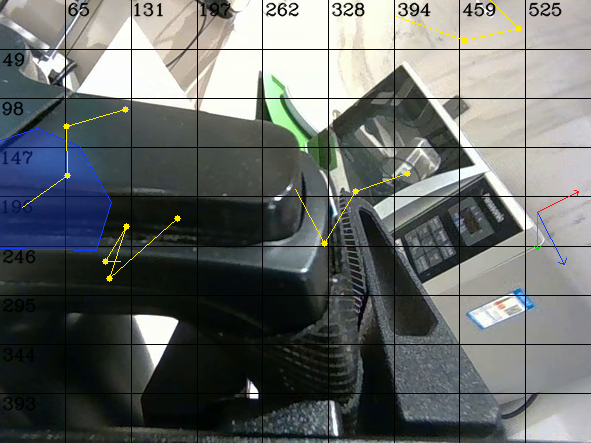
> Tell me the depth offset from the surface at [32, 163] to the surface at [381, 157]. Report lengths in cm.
56.4
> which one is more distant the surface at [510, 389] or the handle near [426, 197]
surface at [510, 389]
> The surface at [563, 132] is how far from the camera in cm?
89.1
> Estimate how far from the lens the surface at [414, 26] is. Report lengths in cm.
142.3
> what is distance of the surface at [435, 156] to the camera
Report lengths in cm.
53.0
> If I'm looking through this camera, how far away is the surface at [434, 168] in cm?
52.0
